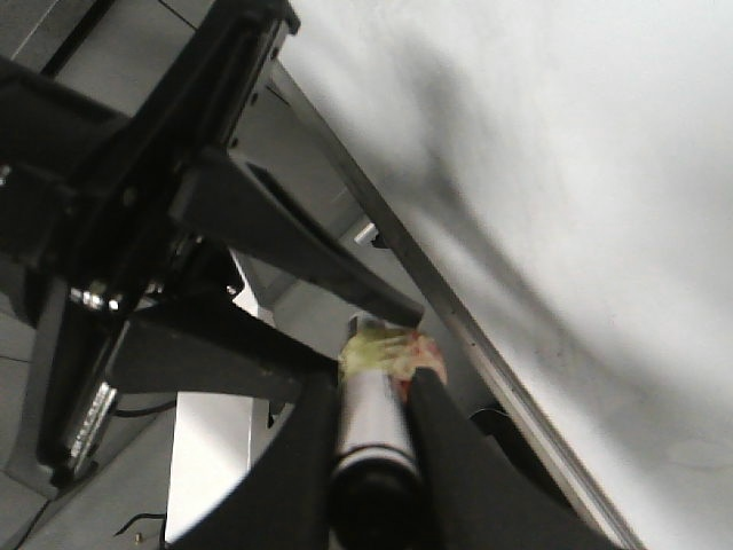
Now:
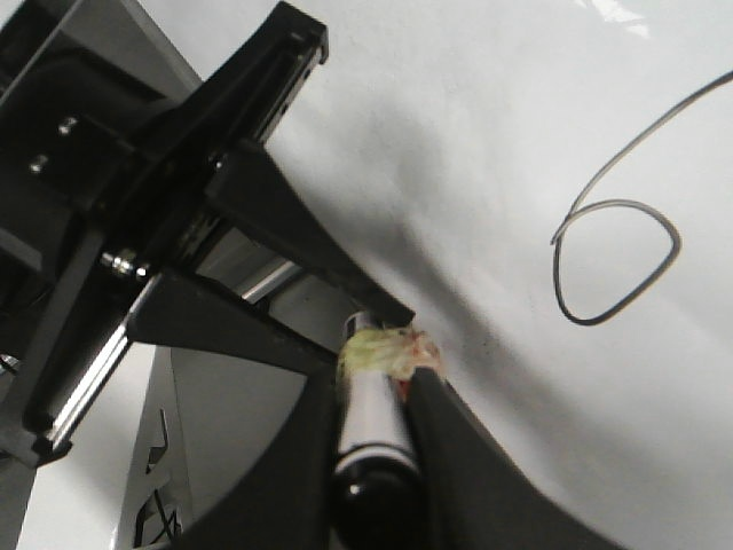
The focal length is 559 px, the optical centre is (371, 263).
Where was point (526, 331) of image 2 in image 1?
[605, 333]
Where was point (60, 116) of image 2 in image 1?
out of view
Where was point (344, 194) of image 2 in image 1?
[393, 151]
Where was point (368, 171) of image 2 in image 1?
[411, 124]
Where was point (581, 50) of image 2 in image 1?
out of view
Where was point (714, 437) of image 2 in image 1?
out of view
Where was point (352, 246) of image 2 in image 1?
[409, 212]
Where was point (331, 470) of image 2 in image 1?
on the gripper
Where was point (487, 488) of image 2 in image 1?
on the gripper
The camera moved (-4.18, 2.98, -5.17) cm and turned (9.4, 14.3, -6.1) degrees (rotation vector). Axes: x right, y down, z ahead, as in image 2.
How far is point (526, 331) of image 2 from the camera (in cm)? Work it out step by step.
Same point in image 1: (605, 333)
Lens distortion: small
Without the rotation = (605, 333) rotated by (-9.4, -14.3, 6.1) degrees = (446, 438)
Shift in y = 438 − 331 = 107 px
Pixels from centre = 438 − 263 = 175 px
Depth = (focal length × move down − pixels from centre × move ahead) ÷ shift = (559 × 2.98 − 175 × (-5.17)) ÷ 107 = (1665.82 − (-904.75)) ÷ 107 = 2570.57 ÷ 107 = 24.0 cm
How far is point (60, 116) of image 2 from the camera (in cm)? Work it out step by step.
Same point in image 1: out of view, so can't triangulate
Depth by eye ≈ 16.1 cm
